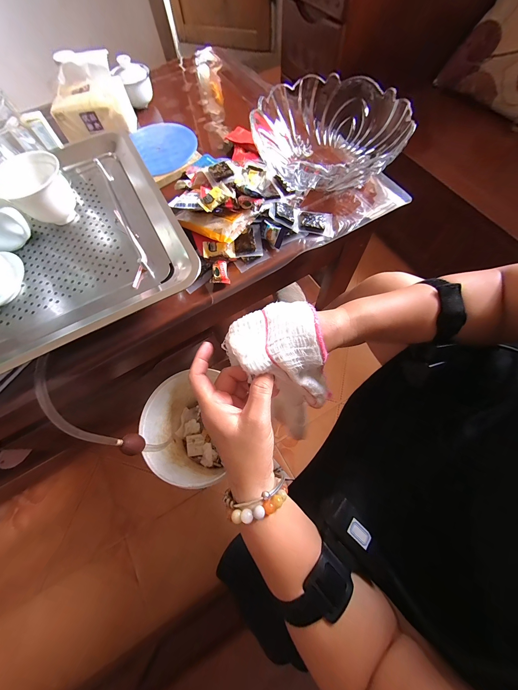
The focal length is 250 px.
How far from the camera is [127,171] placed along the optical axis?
426mm

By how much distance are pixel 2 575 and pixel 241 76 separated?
1546 mm

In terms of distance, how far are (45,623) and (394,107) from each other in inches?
54.60

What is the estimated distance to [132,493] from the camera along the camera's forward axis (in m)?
0.77

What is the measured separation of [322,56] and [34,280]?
1.16 metres

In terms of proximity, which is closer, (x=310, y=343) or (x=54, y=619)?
(x=310, y=343)

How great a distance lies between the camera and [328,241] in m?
0.42

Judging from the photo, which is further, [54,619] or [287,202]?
[54,619]

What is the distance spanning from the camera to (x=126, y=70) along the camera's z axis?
1.781ft

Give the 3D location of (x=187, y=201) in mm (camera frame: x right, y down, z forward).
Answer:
(-114, -230, 396)

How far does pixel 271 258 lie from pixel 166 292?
0.18 metres

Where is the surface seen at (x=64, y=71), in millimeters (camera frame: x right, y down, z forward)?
(-370, -520, 472)

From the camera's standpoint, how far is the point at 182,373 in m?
0.64

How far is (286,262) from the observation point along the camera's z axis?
0.41 m

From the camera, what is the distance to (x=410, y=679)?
17.4 centimetres

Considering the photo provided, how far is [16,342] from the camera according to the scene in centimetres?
31.3

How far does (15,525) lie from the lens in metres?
0.76

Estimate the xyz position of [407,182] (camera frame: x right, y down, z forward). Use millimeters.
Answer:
(492, -540, 823)

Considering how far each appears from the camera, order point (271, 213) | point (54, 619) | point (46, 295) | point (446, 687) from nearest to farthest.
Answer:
point (446, 687)
point (46, 295)
point (271, 213)
point (54, 619)

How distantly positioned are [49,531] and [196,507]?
447 mm

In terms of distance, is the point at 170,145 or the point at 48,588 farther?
the point at 48,588

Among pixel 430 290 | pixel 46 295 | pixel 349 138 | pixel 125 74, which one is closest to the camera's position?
pixel 430 290

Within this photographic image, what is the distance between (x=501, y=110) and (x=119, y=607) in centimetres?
206.9
